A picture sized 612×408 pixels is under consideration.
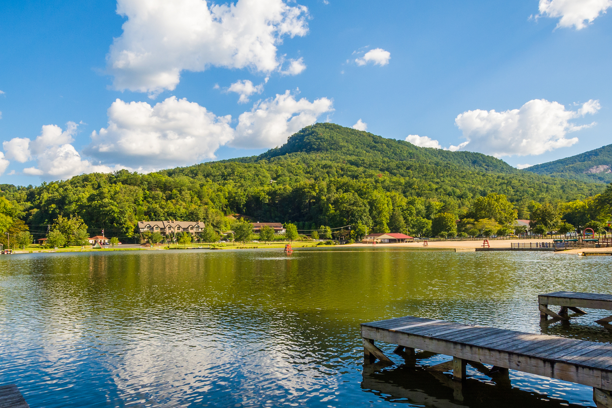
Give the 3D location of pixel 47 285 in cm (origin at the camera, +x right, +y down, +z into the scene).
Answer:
(-1811, 577, 3024)

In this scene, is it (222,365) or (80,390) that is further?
(222,365)

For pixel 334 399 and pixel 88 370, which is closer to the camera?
pixel 334 399

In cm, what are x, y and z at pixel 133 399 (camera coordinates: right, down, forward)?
(-369, 418, 930)

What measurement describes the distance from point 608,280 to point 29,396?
32.0m

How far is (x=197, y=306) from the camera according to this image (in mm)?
21683

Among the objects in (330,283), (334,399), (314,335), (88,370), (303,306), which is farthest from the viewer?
(330,283)

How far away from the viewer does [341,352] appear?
13162mm

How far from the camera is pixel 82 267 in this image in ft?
158

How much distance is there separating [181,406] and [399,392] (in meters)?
4.67

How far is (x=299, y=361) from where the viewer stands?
12150mm

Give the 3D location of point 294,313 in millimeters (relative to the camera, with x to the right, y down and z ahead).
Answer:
(-550, 4784, 19643)

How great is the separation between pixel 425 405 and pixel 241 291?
19.9 m

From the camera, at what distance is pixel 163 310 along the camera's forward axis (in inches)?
805

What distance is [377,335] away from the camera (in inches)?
466

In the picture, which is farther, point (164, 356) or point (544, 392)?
point (164, 356)

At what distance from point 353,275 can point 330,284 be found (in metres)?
7.03

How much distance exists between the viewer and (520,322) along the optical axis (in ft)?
55.6

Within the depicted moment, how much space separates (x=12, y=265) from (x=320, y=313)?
1907 inches

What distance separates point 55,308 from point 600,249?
6921cm

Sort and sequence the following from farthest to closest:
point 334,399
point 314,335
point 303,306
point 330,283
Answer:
point 330,283, point 303,306, point 314,335, point 334,399

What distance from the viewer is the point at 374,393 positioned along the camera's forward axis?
985 centimetres

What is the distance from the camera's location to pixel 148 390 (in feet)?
32.3
